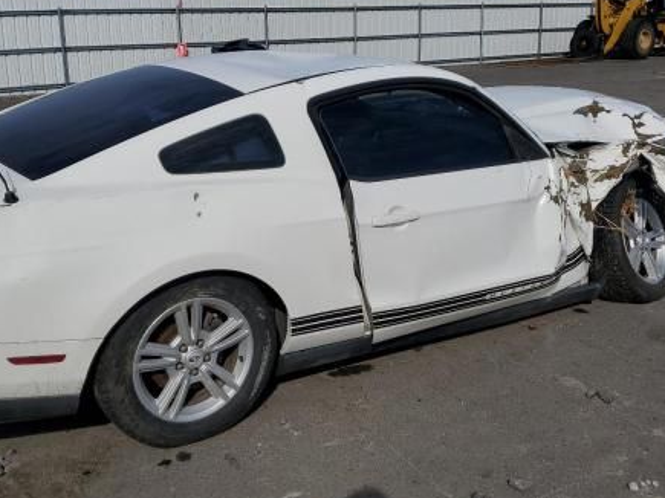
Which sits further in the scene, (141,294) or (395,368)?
(395,368)

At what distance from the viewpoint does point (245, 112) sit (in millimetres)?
3218

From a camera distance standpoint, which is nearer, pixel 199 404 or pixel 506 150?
pixel 199 404

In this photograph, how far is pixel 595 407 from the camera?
11.9 feet

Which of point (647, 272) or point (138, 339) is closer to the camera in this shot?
point (138, 339)

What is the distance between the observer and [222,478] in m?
3.02

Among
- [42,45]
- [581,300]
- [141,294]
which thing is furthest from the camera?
[42,45]

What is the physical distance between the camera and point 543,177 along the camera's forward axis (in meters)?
4.02

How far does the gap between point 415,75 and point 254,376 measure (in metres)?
1.54

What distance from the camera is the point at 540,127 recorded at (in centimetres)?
465

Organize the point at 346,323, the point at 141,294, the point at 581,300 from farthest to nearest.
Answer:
1. the point at 581,300
2. the point at 346,323
3. the point at 141,294

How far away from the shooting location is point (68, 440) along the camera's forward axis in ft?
10.6

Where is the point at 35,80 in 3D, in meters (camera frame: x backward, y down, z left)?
(-18.99, -4.06, 7.13)

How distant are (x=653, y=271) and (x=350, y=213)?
91.9 inches

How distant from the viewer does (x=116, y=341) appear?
9.54ft

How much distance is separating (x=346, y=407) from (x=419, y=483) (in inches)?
24.8

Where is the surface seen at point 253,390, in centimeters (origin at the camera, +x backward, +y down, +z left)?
(-330, 58, 33)

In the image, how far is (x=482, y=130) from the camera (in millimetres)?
3896

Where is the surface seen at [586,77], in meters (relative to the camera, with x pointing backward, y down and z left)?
(-22.15, -4.65, -6.84)

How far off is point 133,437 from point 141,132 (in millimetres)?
1184

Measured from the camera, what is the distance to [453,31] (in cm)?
2691

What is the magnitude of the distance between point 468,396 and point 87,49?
18013mm

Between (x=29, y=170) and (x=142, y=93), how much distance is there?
2.46 ft
